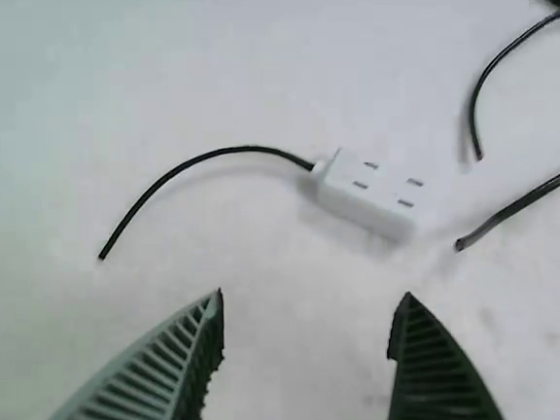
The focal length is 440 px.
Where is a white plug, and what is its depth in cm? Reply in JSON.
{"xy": [383, 197], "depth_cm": 18.4}
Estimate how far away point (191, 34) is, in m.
0.234
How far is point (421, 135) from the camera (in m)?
0.206
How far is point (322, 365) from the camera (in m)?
0.175
